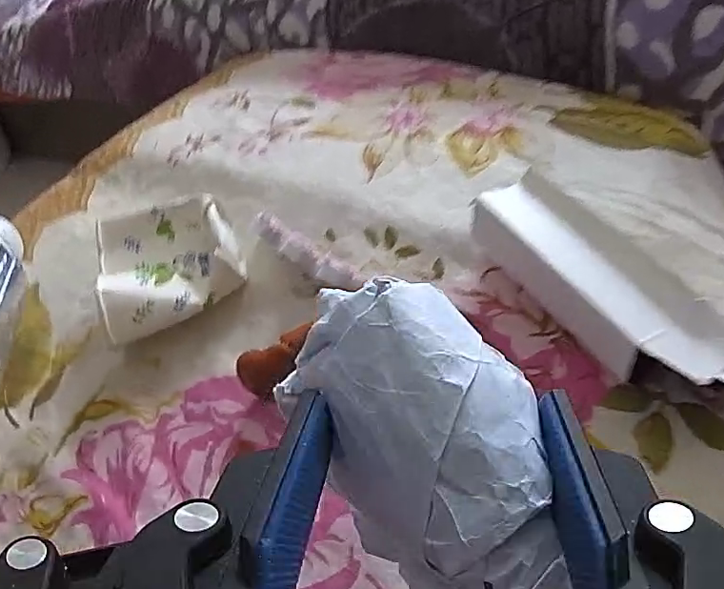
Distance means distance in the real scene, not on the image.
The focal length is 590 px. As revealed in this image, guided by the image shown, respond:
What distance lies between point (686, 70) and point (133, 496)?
0.43m

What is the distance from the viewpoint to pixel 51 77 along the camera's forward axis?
0.87m

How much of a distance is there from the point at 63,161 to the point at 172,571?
4.232 ft

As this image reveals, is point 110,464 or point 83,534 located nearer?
point 83,534

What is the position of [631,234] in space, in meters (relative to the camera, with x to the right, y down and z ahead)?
(0.135, -0.029, 0.274)

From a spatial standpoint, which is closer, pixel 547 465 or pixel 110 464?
pixel 547 465

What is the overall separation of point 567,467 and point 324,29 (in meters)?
0.52

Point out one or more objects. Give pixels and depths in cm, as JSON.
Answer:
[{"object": "crushed floral paper cup", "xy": [167, 274], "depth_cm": 30.3}, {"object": "torn white carton", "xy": [600, 279], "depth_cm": 21.5}, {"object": "crumpled pale blue paper wad", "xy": [438, 432], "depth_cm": 10.6}]

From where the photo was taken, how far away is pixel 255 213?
353mm

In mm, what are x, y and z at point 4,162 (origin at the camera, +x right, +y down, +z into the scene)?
(-907, -309, 1248)

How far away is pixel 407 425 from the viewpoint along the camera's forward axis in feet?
0.36

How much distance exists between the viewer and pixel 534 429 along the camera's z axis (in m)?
0.10

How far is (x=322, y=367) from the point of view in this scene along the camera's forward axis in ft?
0.42

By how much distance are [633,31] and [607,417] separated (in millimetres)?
303

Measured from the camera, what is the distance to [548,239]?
0.766 feet

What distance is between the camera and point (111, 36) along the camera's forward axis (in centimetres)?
71.7

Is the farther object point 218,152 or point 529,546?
point 218,152

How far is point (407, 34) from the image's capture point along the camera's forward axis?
473 millimetres
